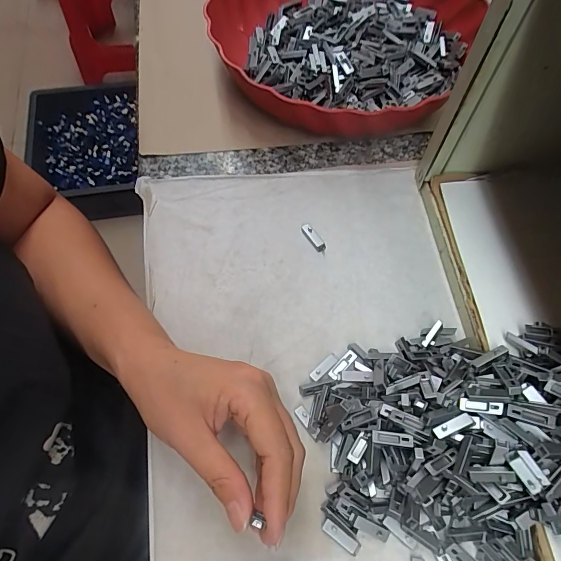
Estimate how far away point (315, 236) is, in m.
0.304
